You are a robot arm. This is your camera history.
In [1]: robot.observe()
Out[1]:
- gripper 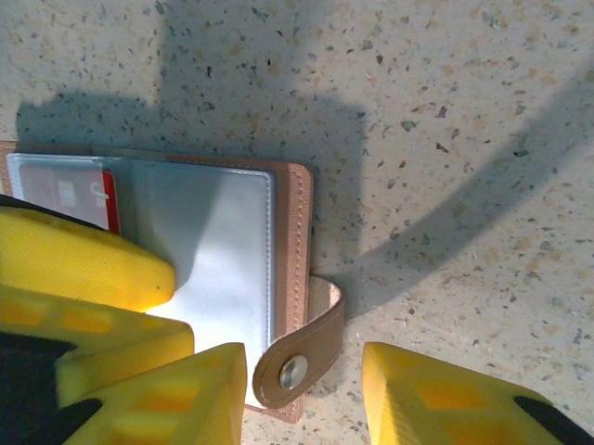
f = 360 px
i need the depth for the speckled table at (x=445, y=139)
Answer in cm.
10.6 cm
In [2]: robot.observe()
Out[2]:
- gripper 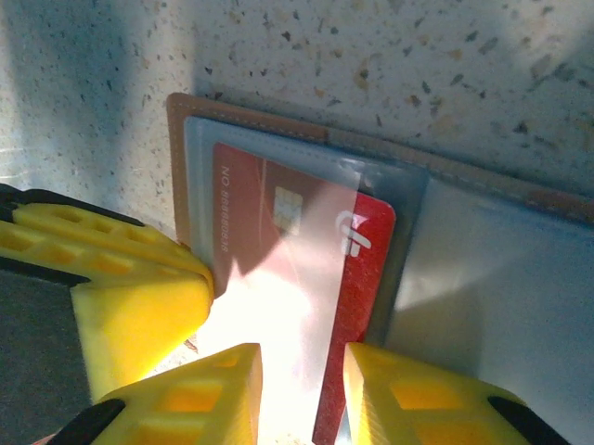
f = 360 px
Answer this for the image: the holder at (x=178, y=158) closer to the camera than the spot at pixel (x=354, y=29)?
No
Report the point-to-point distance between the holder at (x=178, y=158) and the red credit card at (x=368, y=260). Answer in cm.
7.4 cm
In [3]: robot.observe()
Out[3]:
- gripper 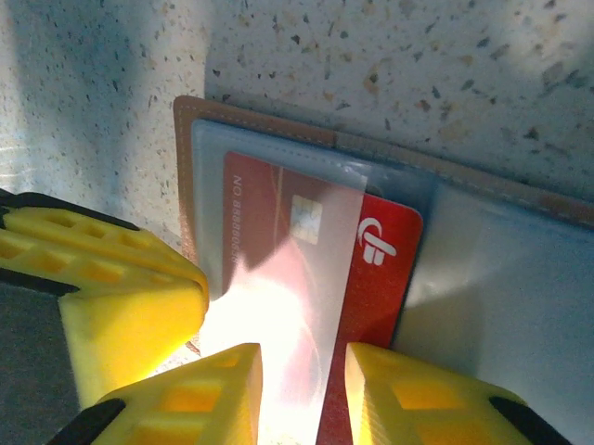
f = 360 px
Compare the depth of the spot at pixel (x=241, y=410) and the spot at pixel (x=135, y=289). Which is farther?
The spot at pixel (x=135, y=289)
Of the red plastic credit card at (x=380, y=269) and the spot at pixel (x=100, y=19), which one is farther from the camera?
The spot at pixel (x=100, y=19)
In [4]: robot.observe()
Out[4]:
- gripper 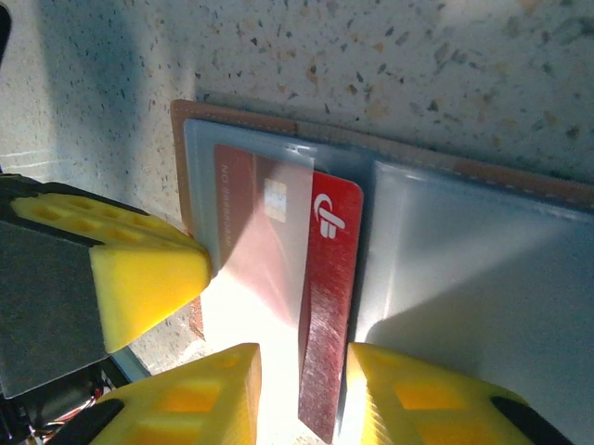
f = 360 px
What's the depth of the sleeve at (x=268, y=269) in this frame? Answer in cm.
11.5 cm
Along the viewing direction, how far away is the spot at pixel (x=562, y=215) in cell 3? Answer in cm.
6.2 cm
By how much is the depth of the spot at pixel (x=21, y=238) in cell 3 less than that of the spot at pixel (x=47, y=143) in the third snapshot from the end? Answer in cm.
11.2 cm
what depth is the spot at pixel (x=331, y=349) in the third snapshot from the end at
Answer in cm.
9.5 cm
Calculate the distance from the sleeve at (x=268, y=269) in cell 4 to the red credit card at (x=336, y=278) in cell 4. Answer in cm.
2.8 cm
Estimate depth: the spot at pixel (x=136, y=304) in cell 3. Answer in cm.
9.2 cm
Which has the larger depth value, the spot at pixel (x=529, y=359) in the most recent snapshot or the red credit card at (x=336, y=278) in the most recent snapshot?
The red credit card at (x=336, y=278) in the most recent snapshot
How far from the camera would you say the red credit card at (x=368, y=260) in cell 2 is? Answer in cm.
7.8 cm
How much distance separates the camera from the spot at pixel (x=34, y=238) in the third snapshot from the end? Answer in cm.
9.6 cm
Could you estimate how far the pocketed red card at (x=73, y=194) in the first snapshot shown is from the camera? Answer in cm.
15.0 cm
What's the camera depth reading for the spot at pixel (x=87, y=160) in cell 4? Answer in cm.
22.5 cm
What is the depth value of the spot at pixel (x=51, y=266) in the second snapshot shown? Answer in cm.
8.7 cm
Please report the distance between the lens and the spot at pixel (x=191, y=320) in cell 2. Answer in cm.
11.0 cm
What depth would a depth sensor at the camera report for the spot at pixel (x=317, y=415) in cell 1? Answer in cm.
14.9 cm
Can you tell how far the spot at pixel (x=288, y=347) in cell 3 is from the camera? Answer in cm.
11.2 cm
